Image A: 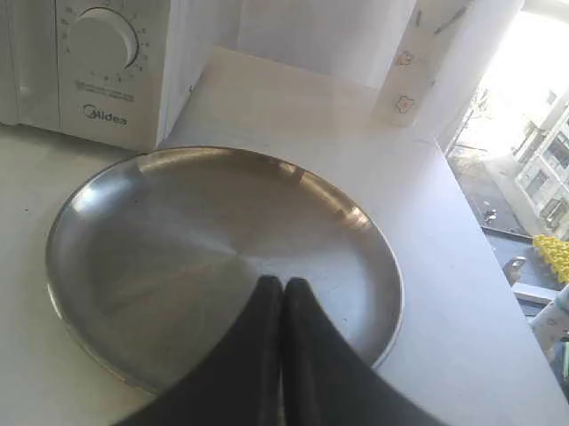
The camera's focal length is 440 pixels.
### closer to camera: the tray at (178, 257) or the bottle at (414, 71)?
The tray.

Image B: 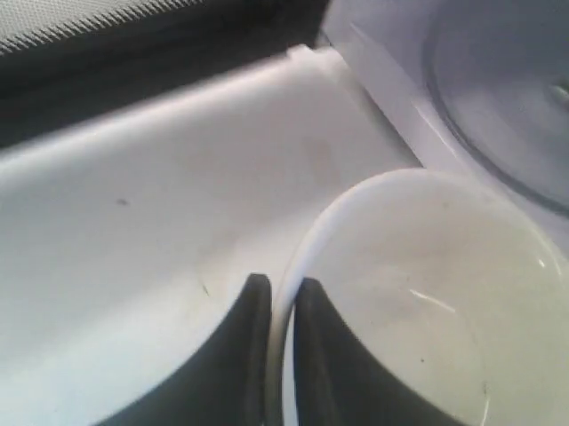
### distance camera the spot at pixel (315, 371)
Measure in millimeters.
74 mm.

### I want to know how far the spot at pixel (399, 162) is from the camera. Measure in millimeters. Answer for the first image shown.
572 mm.

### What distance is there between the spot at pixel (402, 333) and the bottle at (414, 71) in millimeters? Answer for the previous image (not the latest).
408 mm.

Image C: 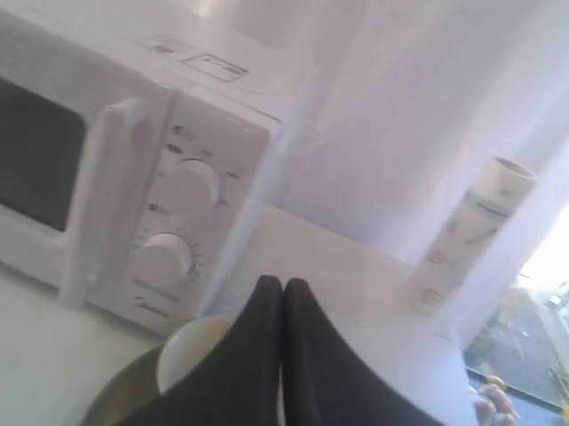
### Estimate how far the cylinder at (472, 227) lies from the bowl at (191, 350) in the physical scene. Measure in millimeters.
410 mm.

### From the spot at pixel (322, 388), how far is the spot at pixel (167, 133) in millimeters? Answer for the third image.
310 mm.

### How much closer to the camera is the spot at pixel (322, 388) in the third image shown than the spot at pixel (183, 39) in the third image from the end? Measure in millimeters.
343 mm.

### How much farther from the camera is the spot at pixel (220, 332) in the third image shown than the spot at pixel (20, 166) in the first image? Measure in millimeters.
67 mm.

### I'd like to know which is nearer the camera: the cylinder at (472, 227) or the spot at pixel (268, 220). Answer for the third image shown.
The cylinder at (472, 227).

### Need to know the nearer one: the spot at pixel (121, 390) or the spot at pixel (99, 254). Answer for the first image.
The spot at pixel (121, 390).

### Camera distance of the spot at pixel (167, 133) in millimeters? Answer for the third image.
351 mm.

